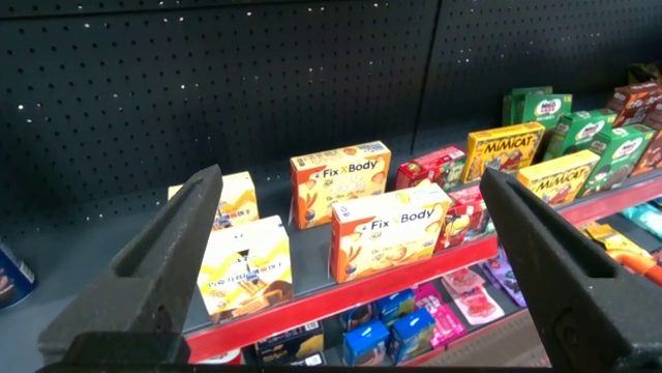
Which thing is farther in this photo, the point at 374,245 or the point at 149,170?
the point at 149,170

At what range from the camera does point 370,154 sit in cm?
57.8

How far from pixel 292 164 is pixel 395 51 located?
31.2 cm

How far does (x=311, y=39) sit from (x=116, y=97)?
0.329m

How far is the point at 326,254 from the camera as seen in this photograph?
1.889ft

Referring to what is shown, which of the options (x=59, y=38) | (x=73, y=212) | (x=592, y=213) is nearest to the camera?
(x=59, y=38)

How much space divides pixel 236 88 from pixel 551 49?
0.747 metres

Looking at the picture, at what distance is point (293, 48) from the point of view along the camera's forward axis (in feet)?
1.900

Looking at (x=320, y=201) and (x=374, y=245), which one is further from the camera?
(x=320, y=201)

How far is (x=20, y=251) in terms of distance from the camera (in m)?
0.566

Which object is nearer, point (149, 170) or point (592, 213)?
point (149, 170)

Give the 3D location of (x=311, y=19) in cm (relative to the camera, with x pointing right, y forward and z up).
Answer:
(-2.9, 56.4, 27.6)

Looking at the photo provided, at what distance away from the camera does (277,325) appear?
49.0 centimetres

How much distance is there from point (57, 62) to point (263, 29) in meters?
0.296

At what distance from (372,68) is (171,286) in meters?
0.640

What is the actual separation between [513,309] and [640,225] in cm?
66.0

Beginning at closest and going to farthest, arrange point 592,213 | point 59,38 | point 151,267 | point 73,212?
point 151,267 → point 59,38 → point 73,212 → point 592,213

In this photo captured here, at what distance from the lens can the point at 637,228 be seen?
1323 millimetres

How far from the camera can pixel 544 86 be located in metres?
0.873

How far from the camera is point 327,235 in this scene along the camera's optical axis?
60.9cm

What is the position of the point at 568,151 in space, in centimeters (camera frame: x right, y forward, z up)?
(51.6, 72.2, 7.0)

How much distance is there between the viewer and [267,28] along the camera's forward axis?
1.795ft

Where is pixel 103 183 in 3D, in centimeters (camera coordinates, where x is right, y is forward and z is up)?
(-40.0, 59.5, 0.0)
